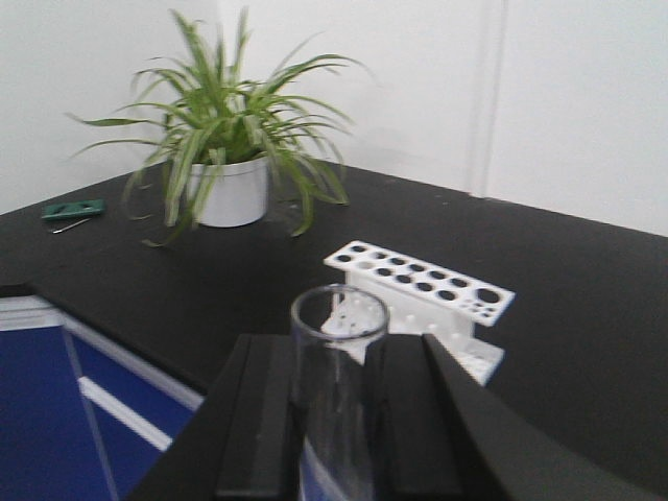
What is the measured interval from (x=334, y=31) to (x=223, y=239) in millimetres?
566

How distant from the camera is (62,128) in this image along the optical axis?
1.079m

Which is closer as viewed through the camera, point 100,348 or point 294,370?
point 294,370

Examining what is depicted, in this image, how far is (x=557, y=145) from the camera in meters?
0.987

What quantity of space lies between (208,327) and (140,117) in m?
0.728

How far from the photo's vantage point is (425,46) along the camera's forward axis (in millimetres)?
1062

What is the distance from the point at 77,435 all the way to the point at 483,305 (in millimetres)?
825

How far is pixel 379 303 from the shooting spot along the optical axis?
0.109 m

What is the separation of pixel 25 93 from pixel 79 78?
4.57 inches

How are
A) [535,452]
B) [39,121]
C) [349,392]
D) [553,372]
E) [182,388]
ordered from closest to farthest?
[535,452] < [349,392] < [553,372] < [182,388] < [39,121]

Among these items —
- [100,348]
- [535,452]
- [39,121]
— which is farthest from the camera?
[39,121]

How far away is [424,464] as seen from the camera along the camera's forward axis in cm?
7.8

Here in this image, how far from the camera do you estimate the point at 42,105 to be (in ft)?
3.392

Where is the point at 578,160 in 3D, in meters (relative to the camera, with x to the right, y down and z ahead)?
(0.460, -0.138, 0.976)

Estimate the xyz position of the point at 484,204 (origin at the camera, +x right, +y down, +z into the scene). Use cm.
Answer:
(31.1, -6.0, 106.4)

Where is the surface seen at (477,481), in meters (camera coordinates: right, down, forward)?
(0.019, 0.034, 0.070)

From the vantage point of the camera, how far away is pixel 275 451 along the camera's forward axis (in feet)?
0.255

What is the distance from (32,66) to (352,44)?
2.126 ft

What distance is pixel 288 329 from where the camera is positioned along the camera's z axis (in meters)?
0.681

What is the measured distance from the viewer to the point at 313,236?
0.935 meters

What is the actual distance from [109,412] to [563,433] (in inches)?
28.72

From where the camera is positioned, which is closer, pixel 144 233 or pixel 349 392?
pixel 349 392

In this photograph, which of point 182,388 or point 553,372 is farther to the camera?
point 182,388
